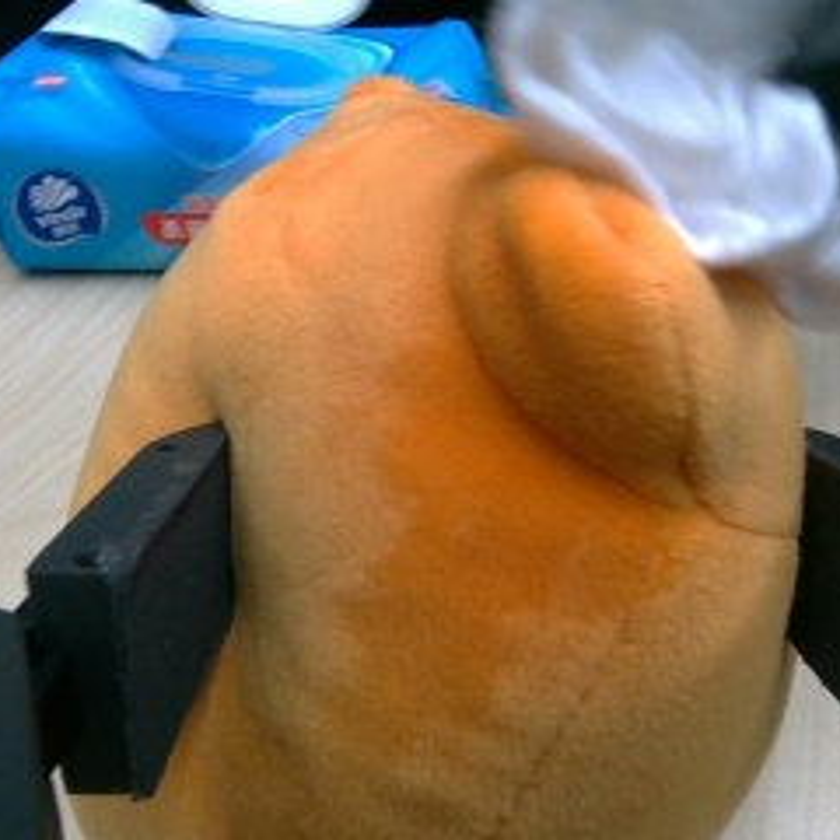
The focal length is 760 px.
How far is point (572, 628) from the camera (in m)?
0.071
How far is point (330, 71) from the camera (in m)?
0.296
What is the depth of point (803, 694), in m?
0.167
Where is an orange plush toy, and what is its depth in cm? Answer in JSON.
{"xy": [495, 386], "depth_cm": 7.3}
